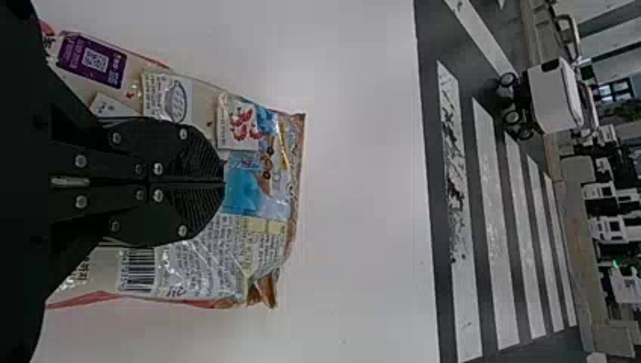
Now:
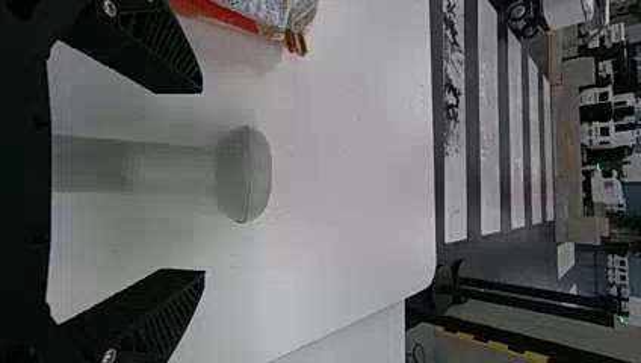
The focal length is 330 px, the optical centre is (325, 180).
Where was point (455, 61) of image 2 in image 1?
[457, 165]
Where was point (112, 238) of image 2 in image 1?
out of view
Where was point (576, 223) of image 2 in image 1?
[603, 328]
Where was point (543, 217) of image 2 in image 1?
[565, 322]
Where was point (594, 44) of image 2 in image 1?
[588, 143]
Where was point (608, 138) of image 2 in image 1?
[619, 233]
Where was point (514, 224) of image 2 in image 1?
[534, 333]
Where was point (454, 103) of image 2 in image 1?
[458, 207]
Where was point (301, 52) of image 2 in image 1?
[270, 304]
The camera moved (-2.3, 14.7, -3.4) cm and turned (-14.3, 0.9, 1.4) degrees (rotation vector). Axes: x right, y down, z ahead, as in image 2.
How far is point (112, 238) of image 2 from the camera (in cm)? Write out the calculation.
In image 1: out of view, so can't triangulate
Depth ≈ 21.1 cm
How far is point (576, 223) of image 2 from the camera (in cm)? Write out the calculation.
In image 1: (603, 328)
Lens distortion: small
Corrected for the turn = (603, 328) rotated by (14.3, -0.9, -1.4) degrees = (577, 230)
Parallax in y = 230 - 223 = 7 px, too small to triangulate
Depth ≈ 530.5 cm
